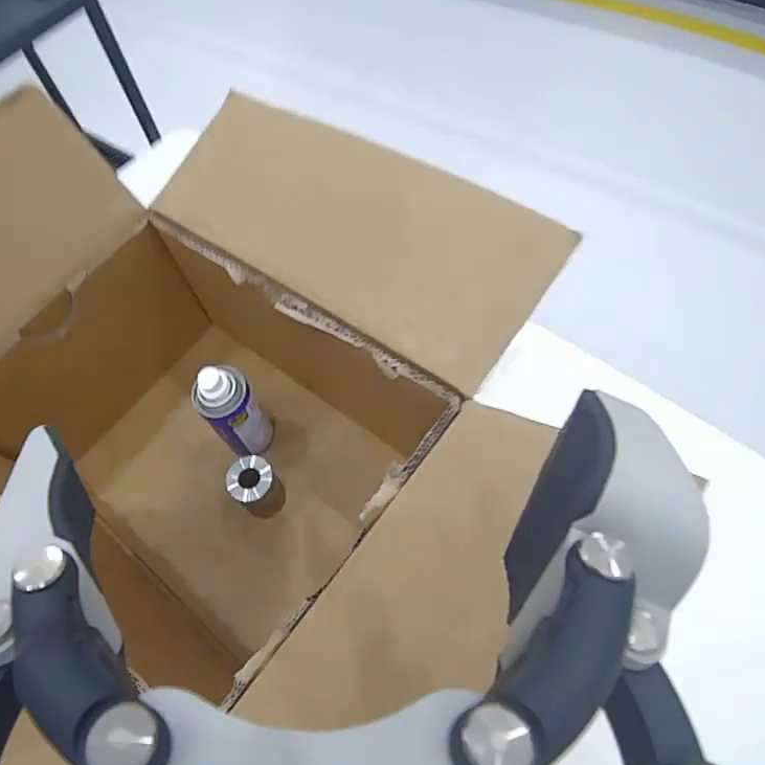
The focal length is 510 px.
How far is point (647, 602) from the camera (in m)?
0.080
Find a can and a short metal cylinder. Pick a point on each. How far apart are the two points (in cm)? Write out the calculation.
Can: pixel (220, 392), depth ≈ 37.2 cm
Short metal cylinder: pixel (252, 485), depth ≈ 40.7 cm
Difference in the image plane ≈ 7.7 cm
Depth difference = 40.7 - 37.2 = 3.5 cm
Straight-line distance = sqrt(difference in the image plane^2 + depth difference^2) = sqrt(7.7^2 + 3.5^2) = 8.5 cm
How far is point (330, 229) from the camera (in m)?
0.350
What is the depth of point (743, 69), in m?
1.514
